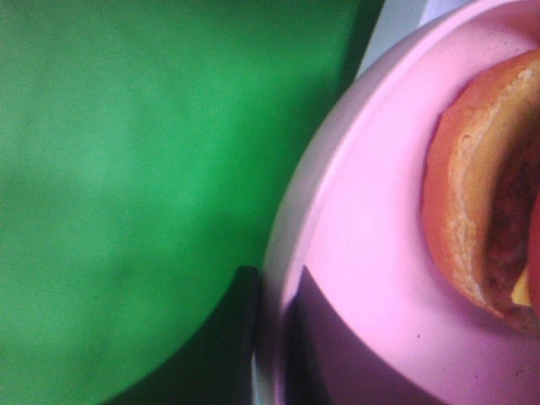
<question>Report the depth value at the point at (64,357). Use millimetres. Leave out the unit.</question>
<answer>170</answer>
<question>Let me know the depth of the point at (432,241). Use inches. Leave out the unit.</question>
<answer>5.8</answer>
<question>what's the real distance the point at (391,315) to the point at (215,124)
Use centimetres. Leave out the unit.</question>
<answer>10.8</answer>
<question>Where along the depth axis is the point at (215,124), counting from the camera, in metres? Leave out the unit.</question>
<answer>0.190</answer>
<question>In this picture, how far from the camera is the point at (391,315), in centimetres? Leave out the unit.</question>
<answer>14.7</answer>
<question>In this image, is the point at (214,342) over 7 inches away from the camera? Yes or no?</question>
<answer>no</answer>
